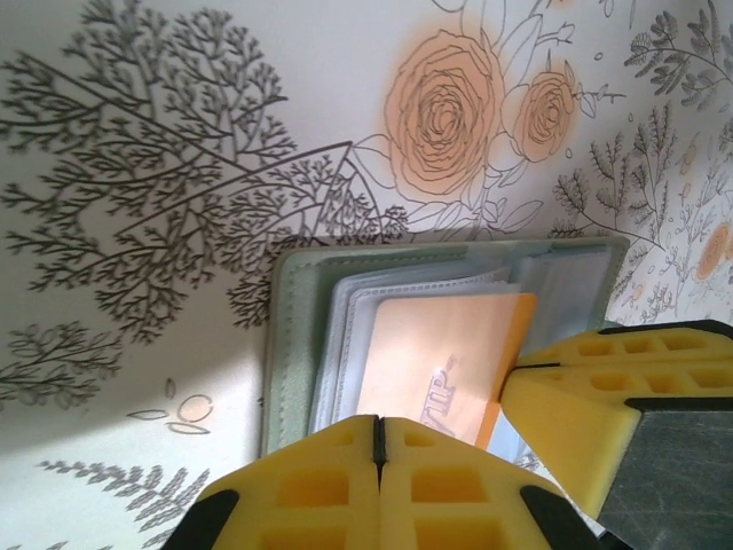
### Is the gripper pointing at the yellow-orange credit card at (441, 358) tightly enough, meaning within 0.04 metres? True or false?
true

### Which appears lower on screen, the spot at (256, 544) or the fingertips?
the spot at (256, 544)

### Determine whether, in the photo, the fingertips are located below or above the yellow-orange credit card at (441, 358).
below

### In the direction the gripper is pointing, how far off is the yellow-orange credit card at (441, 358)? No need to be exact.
3 centimetres

